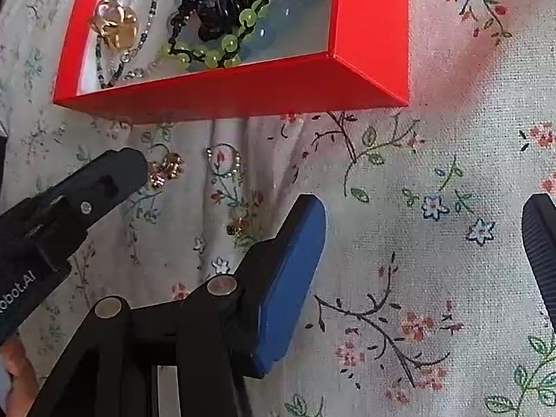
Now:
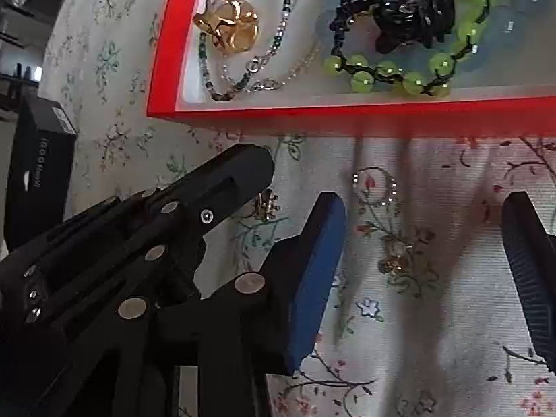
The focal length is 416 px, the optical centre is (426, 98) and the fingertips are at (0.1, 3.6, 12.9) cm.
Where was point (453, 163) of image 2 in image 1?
[275, 135]
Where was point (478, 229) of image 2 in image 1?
[290, 188]
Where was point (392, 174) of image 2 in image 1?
[236, 149]
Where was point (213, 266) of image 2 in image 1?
[112, 237]
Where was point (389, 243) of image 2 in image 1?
[233, 208]
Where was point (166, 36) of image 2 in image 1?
[70, 39]
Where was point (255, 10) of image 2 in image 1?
[135, 14]
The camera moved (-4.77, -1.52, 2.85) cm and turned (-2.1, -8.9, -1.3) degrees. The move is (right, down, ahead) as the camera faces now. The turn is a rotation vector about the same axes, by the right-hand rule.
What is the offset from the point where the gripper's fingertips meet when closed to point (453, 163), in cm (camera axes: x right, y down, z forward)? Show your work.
Match in image 1: (275, 135)
Lens distortion: too large to triangulate
Depth by eye ≈ 14.7 cm
Right of the camera = (x − centre x) × depth / focal length = (453 − 426) × 14.7 / 416 = 1.0 cm
Down from the camera = (y − centre y) × depth / focal length = (163 − 98) × 14.7 / 416 = 2.3 cm
Offset = (right, down, depth) − fingertips = (1.0, 2.3, 14.7) − (0.1, 3.6, 12.9) = (0.9, -1.3, 1.8) cm
Between the fingers? no
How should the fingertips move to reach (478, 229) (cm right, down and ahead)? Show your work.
Match in image 1: (290, 188)
Lens distortion: too large to triangulate
Depth by eye ≈ 13.7 cm
Right of the camera ≈ 1.8 cm
Down from the camera ≈ 4.5 cm
Offset = (right, down, depth) − fingertips = (1.8, 4.5, 13.7) − (0.1, 3.6, 12.9) = (1.7, 0.9, 0.8) cm
Between the fingers? maybe
